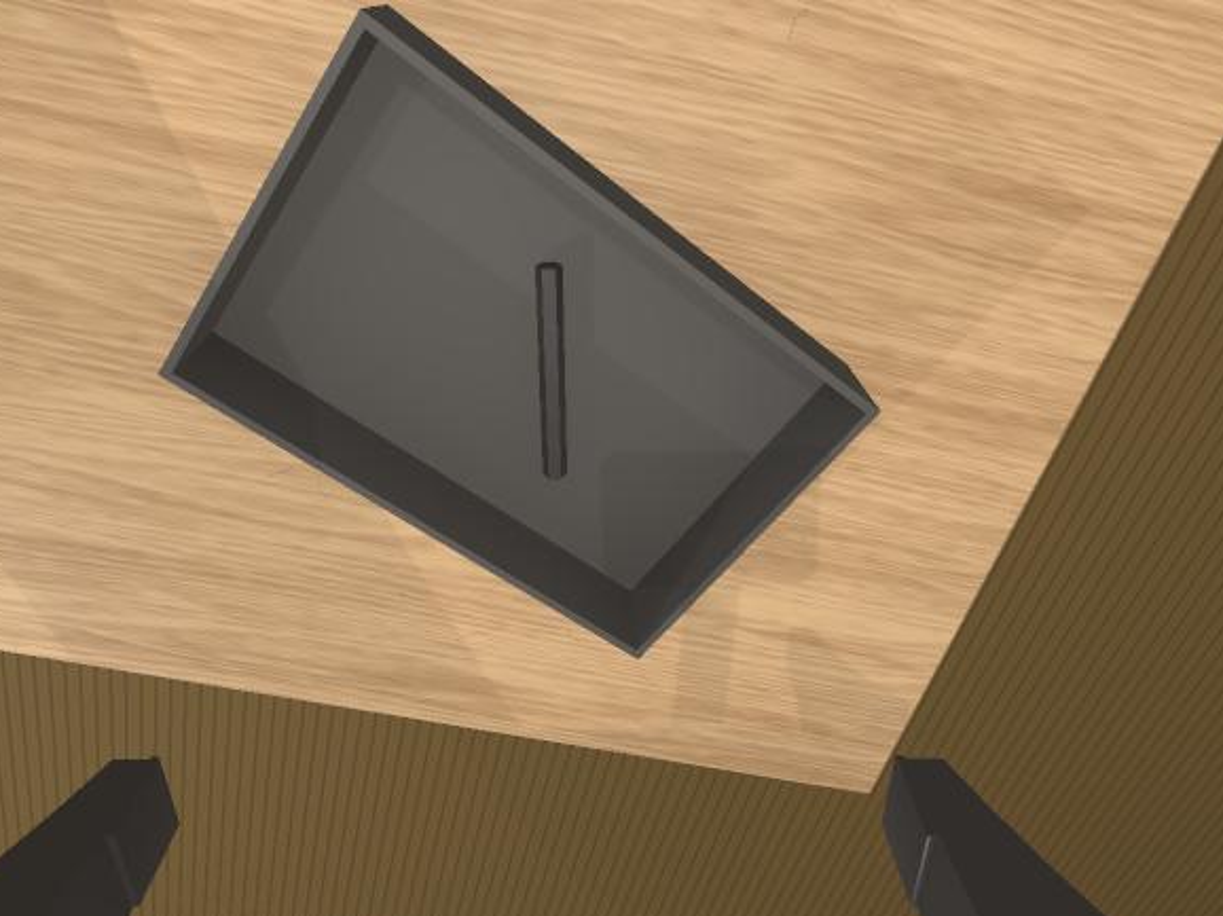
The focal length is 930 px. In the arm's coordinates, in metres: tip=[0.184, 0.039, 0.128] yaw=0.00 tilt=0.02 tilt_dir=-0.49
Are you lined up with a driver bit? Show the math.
Driver bit: pixel (551, 369)
Where the gripper would land: (549, 345)
Gap right in the image: about 0.001 m
Gap up in the image: about -0.008 m
Image right, in the arm's axes = (cos(yaw), sin(yaw)) = (cos(0.00), sin(0.00)) = (1.000, 0.000)
Image up, in the arm's axes = (-sin(yaw), cos(yaw)) = (0.000, 1.000)
Move = gap right * image right + gap up * image up = 0.001 * (1.000, 0.000) + (-0.008) * (0.000, 1.000) = (0.001, -0.008) m
Target = tip + move = (0.184, 0.039) + (0.001, -0.008) = (0.185, 0.031) m
Length of the move = sqrt(0.001^2 + (-0.008)^2) = 0.008 m
Lined up (within 0.02 m)? 0.008 < 0.02, so yes
